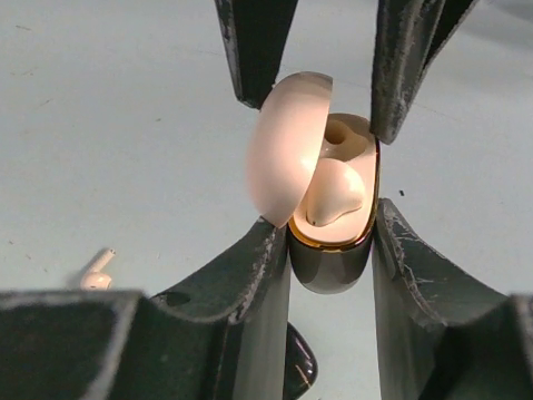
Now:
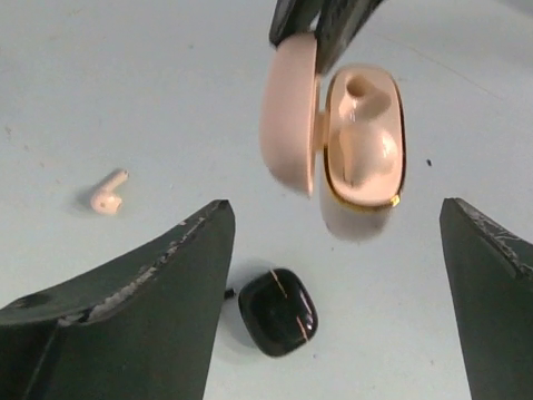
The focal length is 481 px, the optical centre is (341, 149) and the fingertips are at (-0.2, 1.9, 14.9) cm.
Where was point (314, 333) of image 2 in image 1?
[315, 377]
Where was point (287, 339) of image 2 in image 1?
[290, 386]
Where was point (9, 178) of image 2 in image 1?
out of view
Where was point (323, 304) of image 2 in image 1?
[322, 350]
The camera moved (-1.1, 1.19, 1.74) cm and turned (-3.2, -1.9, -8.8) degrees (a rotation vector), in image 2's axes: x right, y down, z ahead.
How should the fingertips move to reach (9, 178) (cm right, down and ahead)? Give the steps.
In image 1: out of view, so can't triangulate
Depth by eye ≈ 30.4 cm
Right of the camera ≈ -21.3 cm
Down from the camera ≈ 1.9 cm
From the fingertips = (right, down, depth) - fingertips = (-21.3, 1.9, 30.4) - (-0.2, 1.9, 14.9) = (-21.1, 0.0, 15.5) cm
Is that point where the fingertips would close? no
